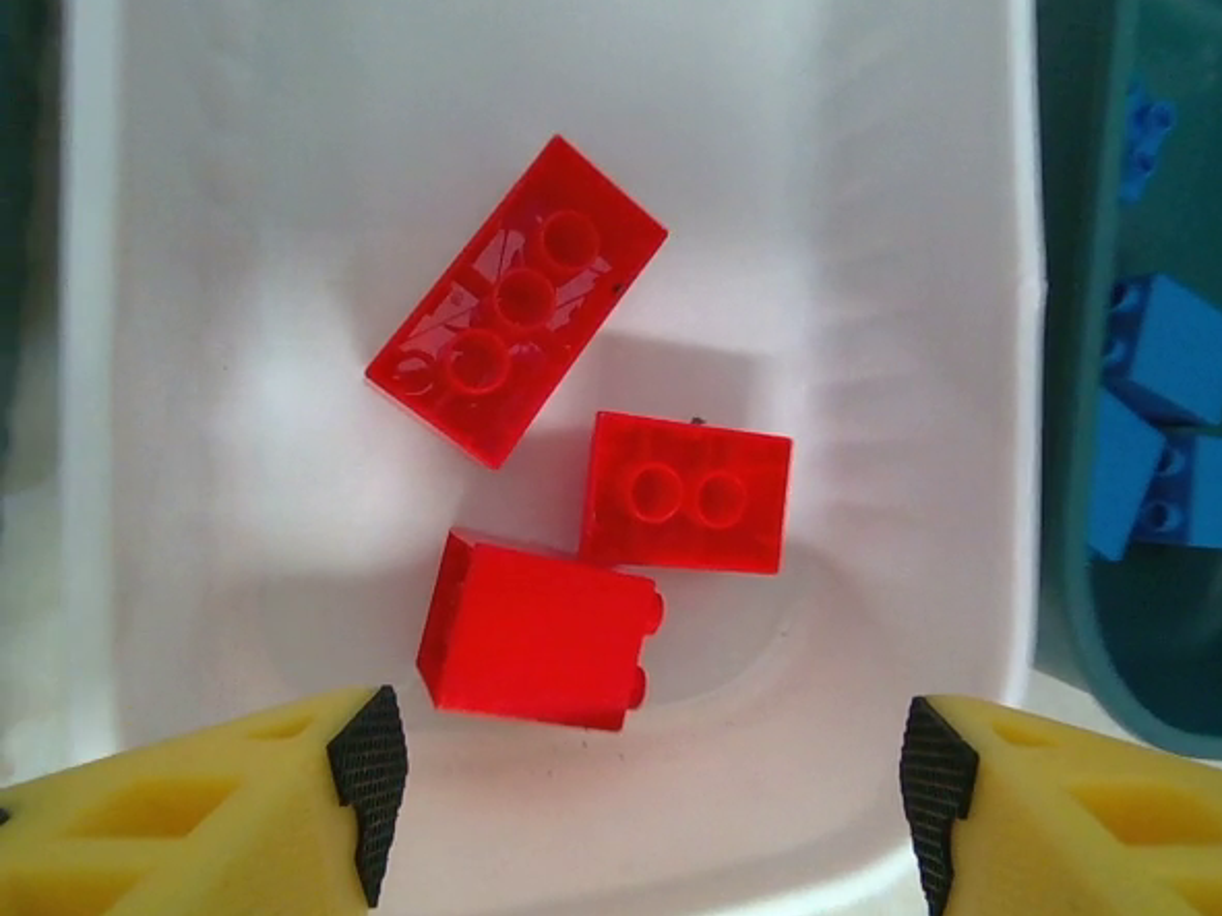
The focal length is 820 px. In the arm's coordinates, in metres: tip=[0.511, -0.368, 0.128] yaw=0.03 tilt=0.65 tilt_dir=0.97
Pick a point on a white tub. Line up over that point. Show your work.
White tub: at (304, 108)
Going straight down, the gripper lands at: (509, 633)
Gap right in the image: about -0.039 m
Gap up in the image: about 0.107 m
Image right, in the arm's axes = (cos(yaw), sin(yaw)) = (cos(0.03), sin(0.03)) = (1.000, 0.030)
Image up, in the arm's axes = (-sin(yaw), cos(yaw)) = (-0.030, 1.000)
Move = gap right * image right + gap up * image up = -0.039 * (1.000, 0.030) + 0.107 * (-0.030, 1.000) = (-0.042, 0.106) m
Target = tip + move = (0.511, -0.368) + (-0.042, 0.106) = (0.469, -0.262) m
Length of the move = sqrt((-0.042)^2 + 0.106^2) = 0.114 m
Already lined up (within 0.02 m)? 0.114 >= 0.02, so no
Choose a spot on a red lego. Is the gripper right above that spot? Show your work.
Red lego: at (503, 325)
Going straight down, the gripper lands at: (509, 633)
Gap right in the image: about 0.000 m
Gap up in the image: about 0.060 m
Image right, in the arm's axes = (cos(yaw), sin(yaw)) = (cos(0.03), sin(0.03)) = (1.000, 0.030)
Image up, in the arm's axes = (-sin(yaw), cos(yaw)) = (-0.030, 1.000)
Move = gap right * image right + gap up * image up = 0.000 * (1.000, 0.030) + 0.060 * (-0.030, 1.000) = (-0.002, 0.060) m
Target = tip + move = (0.511, -0.368) + (-0.002, 0.060) = (0.509, -0.308) m
Length of the move = sqrt((-0.002)^2 + 0.060^2) = 0.060 m
Lined up (within 0.02 m)? 0.060 >= 0.02, so no
